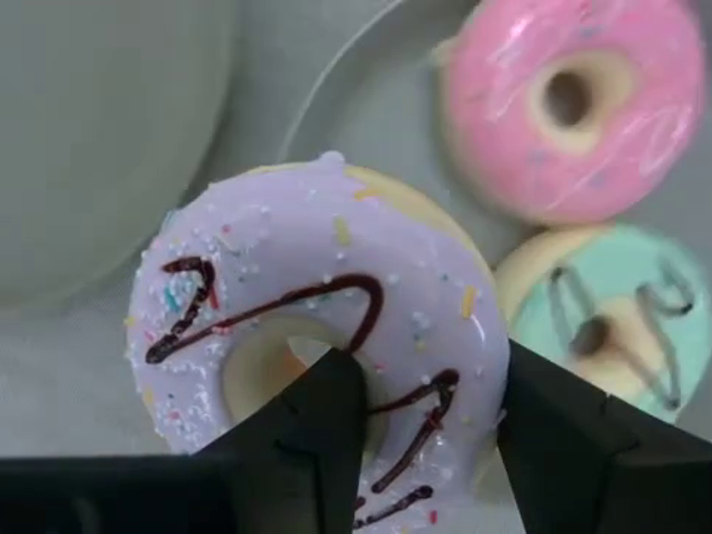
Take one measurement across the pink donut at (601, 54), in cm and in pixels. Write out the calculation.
True size: about 8.1 cm
Opposite edges: (445, 111), (700, 111)
Apparent size = 700 - 445 = 255 px
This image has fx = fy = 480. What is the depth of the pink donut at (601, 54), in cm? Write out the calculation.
Depth = focal length * true size / apparent size = 480 * 8.1 / 255 = 15.2 cm
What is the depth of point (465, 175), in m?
0.182
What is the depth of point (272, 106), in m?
0.179
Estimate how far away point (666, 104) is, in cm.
15.0
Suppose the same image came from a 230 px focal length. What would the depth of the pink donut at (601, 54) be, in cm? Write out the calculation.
Depth = focal length * true size / apparent size = 230 * 8.1 / 255 = 7.3 cm
